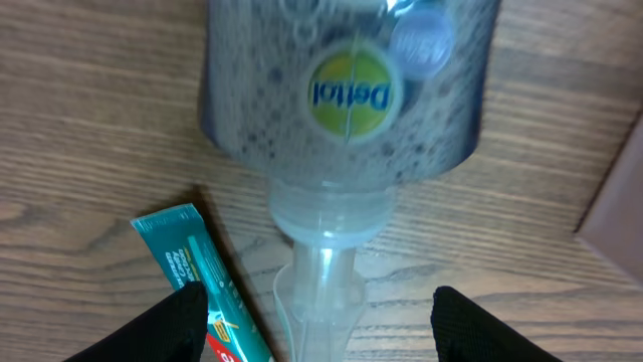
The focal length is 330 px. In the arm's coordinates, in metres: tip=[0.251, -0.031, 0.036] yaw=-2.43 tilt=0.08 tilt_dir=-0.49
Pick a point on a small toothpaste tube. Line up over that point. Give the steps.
Small toothpaste tube: pixel (173, 231)
Going straight down, the gripper lands at: (324, 219)
Offset right in the image ≈ -0.062 m
Offset up in the image ≈ -0.003 m
Image right, in the arm's axes = (cos(yaw), sin(yaw)) = (cos(-2.43), sin(-2.43)) = (-0.757, -0.653)
Image up, in the arm's axes = (-sin(yaw), cos(yaw)) = (0.653, -0.757)
Move = offset right × image right + offset up × image up = -0.062 × (-0.757, -0.653) + (-0.003) × (0.653, -0.757) = (0.045, 0.043) m
Target = tip + move = (0.251, -0.031) + (0.045, 0.043) = (0.296, 0.012) m
Distance to move = √(0.045² + 0.043²) = 0.062 m
Lined up before the move (within 0.02 m)? 0.062 ≥ 0.02, so no
